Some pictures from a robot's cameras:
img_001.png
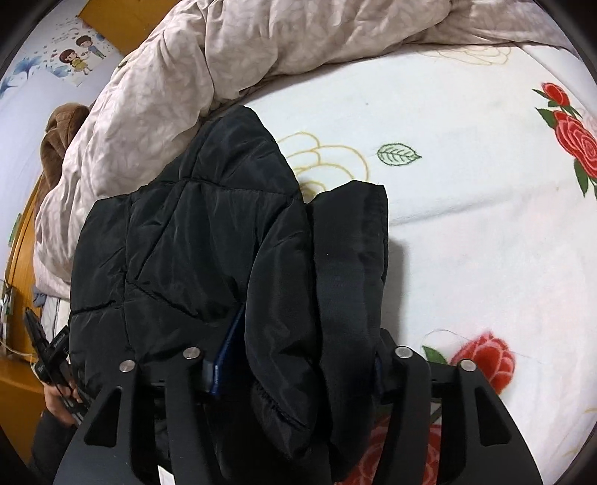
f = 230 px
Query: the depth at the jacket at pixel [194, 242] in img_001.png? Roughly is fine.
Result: About 136 mm.
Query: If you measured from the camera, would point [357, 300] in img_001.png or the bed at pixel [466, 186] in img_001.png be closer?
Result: Point [357, 300] in img_001.png.
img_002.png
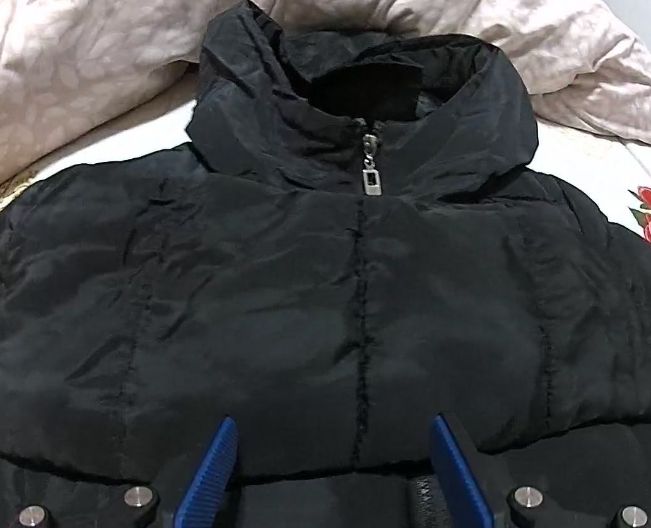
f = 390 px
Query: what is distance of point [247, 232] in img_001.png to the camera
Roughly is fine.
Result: About 124 mm.
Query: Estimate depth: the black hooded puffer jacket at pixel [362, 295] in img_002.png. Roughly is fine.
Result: About 164 mm.
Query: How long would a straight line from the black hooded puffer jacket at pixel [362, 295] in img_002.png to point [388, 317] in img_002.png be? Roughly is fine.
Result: About 14 mm.
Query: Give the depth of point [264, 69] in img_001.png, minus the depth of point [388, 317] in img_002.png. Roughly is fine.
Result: 140 mm.
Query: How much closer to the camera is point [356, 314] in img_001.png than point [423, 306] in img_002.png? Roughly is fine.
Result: 77 mm.
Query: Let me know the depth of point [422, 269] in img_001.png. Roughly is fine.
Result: About 140 mm.
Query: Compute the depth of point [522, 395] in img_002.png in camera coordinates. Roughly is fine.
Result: About 149 mm.
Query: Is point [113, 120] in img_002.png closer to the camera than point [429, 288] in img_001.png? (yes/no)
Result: No.
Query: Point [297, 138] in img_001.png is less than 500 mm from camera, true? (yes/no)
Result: Yes.
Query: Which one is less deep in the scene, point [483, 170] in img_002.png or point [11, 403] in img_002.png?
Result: Point [11, 403] in img_002.png.
